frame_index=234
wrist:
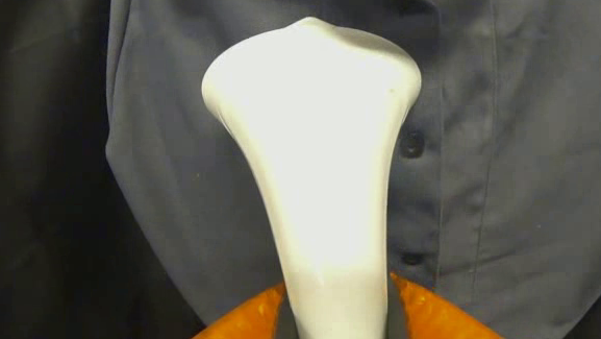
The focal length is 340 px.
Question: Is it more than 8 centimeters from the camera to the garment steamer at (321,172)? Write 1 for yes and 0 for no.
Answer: 1

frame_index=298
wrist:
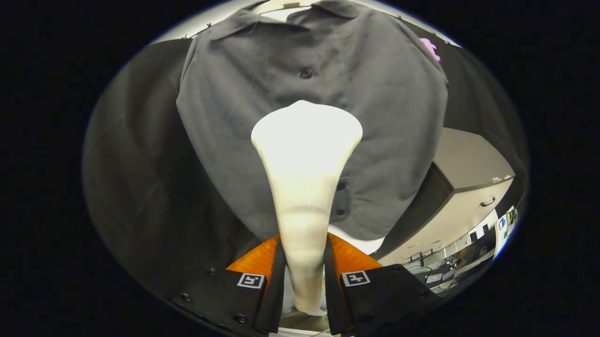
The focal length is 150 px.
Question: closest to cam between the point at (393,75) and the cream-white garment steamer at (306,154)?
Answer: The cream-white garment steamer at (306,154)

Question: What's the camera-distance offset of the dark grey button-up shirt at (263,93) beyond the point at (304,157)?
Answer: About 5.3 centimeters

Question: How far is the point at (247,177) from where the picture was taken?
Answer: About 24.7 centimeters

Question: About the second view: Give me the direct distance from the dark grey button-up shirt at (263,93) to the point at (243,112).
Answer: About 4.0 centimeters

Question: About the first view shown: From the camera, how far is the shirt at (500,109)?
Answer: About 17.4 centimeters

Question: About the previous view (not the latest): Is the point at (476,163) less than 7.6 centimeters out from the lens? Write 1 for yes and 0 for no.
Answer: 0

